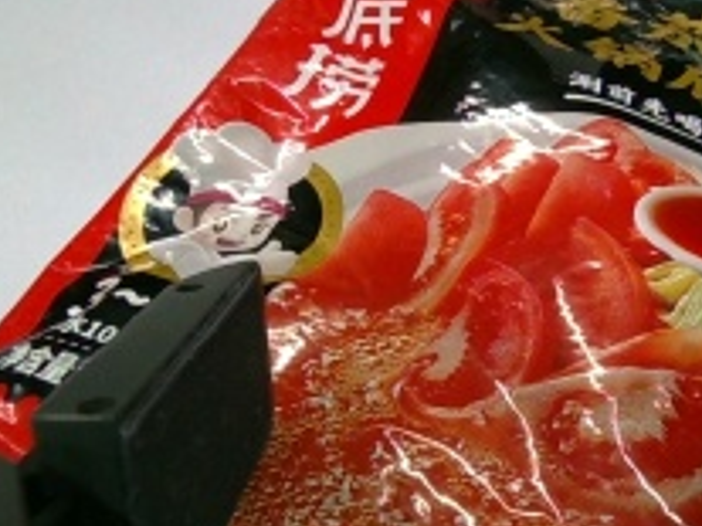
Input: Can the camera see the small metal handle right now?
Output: No
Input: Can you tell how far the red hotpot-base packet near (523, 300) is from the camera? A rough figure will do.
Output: The distance from the camera to the red hotpot-base packet near (523, 300) is 11 cm.
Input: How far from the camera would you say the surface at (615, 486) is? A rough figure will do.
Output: The camera depth at the surface at (615, 486) is 9 cm.
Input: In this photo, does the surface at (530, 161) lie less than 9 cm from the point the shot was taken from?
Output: No
